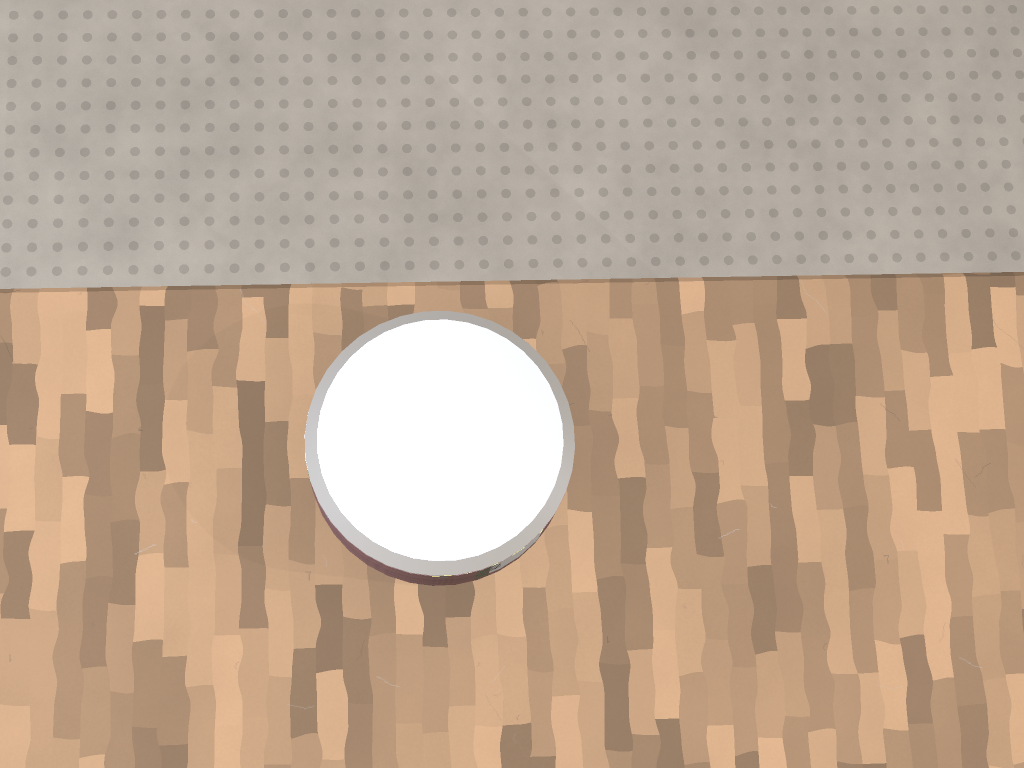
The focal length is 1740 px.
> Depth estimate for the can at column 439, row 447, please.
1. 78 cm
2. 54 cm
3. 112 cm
2. 54 cm
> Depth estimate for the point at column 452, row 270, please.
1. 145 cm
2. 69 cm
1. 145 cm
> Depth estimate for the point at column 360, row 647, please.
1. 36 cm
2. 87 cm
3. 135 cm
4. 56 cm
4. 56 cm
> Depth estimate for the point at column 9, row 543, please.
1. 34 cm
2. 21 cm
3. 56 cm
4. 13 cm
3. 56 cm
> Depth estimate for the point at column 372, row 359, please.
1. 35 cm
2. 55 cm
2. 55 cm
